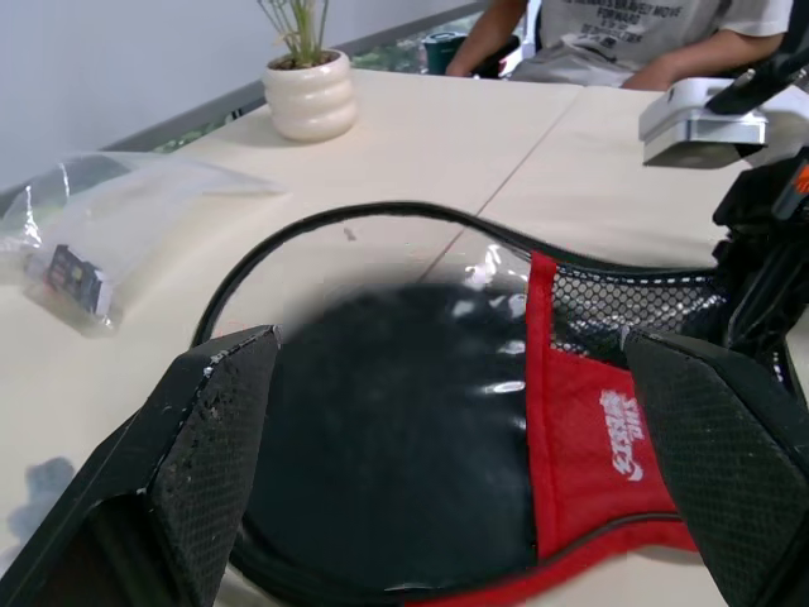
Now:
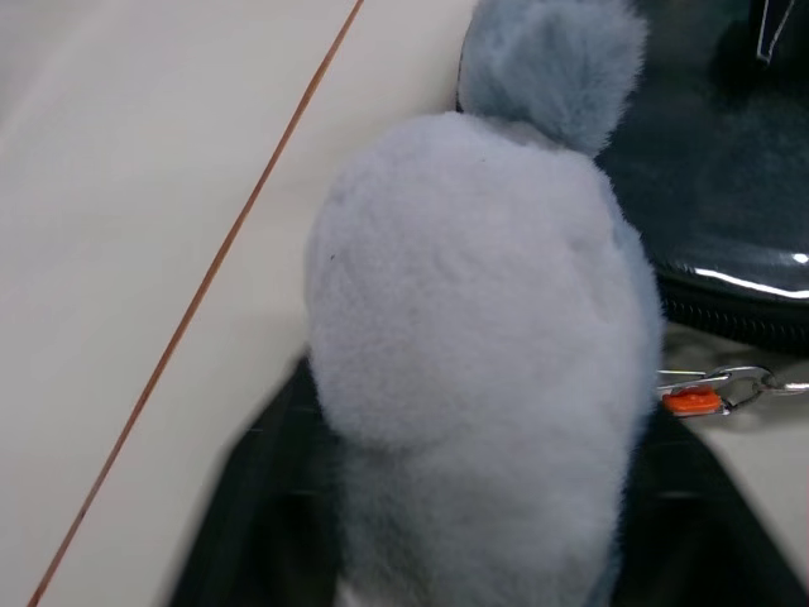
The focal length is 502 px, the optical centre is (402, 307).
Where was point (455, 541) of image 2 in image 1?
out of view
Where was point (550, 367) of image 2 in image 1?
out of view
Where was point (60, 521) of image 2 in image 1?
out of view
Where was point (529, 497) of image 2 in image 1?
out of view
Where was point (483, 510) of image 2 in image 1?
out of view
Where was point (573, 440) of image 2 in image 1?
out of view
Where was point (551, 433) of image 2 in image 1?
out of view
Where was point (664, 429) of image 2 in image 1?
on the gripper
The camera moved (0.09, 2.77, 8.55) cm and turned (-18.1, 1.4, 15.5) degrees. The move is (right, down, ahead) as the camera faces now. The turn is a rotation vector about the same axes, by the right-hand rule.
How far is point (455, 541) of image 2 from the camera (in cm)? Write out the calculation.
Match in image 1: out of view, so can't triangulate
Estimated depth ~ 5.9 cm
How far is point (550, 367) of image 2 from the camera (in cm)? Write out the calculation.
Match in image 1: out of view, so can't triangulate
Estimated depth ~ 5.9 cm
